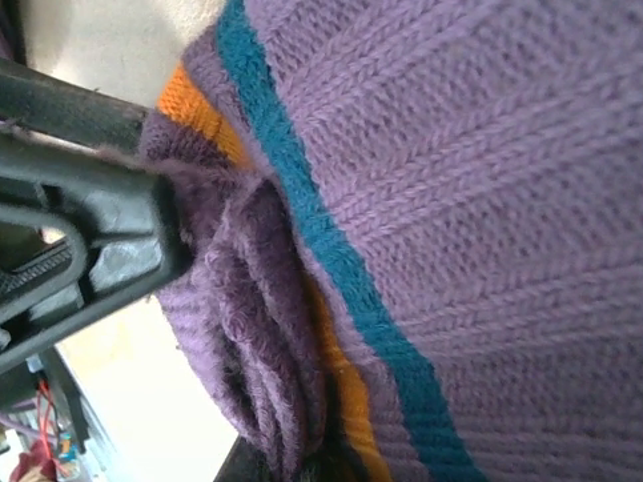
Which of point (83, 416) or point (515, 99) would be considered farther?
point (83, 416)

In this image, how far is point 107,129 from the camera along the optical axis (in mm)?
92

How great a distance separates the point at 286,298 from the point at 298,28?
0.119 feet

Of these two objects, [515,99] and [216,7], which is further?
[216,7]

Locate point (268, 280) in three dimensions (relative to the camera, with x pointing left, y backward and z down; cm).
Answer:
(0.8, -7.5, 0.6)

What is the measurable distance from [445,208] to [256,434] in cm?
4.3

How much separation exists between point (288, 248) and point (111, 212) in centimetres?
2.6

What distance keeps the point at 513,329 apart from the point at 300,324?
30 mm

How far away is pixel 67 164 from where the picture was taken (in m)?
0.07

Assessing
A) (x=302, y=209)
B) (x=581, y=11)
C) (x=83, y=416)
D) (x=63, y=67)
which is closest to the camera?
(x=581, y=11)

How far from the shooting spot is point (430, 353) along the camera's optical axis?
68 mm

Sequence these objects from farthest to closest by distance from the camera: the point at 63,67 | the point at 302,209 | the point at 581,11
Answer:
the point at 63,67 → the point at 302,209 → the point at 581,11

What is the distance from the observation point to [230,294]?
0.07 m

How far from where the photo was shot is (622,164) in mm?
50

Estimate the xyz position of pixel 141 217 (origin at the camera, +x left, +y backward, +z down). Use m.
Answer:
(0.024, -0.070, -0.003)

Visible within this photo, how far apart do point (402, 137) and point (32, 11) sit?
0.570ft

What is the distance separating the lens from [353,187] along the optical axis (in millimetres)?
65

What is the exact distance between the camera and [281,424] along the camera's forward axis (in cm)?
7.6

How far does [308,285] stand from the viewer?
0.263ft

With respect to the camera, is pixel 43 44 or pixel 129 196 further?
pixel 43 44

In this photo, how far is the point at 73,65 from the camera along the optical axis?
15.8 centimetres

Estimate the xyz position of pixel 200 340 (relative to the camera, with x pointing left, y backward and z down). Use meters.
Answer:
(0.018, -0.077, 0.015)

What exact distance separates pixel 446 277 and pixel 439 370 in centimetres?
1.3
